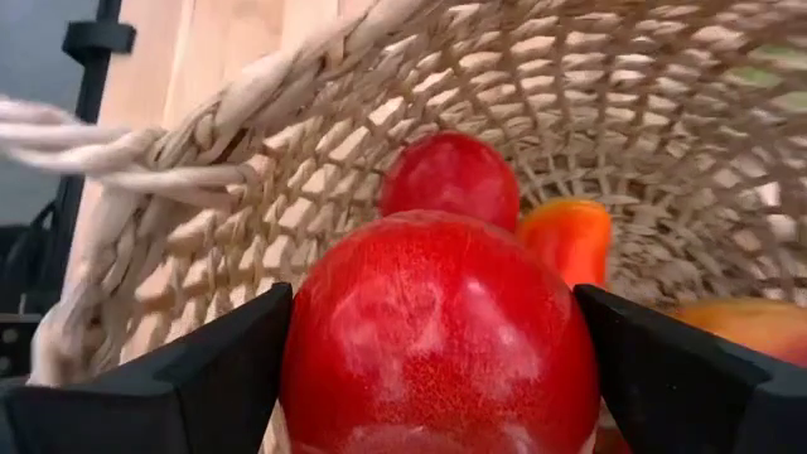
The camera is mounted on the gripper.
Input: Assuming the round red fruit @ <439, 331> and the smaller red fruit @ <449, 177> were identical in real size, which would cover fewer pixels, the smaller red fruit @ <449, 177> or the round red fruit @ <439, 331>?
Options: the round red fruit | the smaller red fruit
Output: the smaller red fruit
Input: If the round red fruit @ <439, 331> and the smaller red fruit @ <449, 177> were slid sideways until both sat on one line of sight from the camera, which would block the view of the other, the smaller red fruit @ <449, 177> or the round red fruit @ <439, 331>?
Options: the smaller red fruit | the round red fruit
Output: the round red fruit
